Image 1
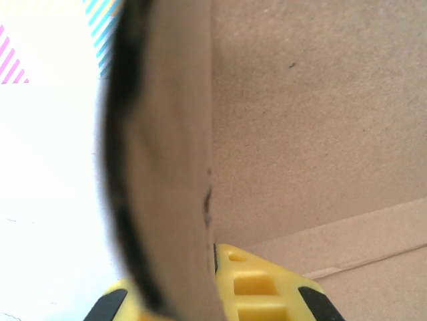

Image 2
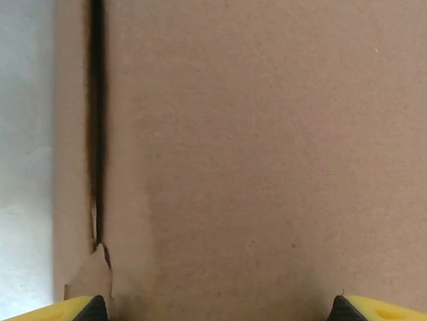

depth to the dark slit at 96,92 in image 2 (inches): 4.3
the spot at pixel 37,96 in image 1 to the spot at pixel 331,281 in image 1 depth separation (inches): 4.6
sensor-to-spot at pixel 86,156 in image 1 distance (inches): 9.8
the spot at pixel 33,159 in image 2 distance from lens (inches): 5.7
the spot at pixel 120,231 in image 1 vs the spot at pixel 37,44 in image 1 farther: spot at pixel 37,44 in image 1
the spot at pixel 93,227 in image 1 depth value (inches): 7.8
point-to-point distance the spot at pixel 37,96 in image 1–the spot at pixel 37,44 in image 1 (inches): 2.3
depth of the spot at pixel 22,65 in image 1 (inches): 12.4
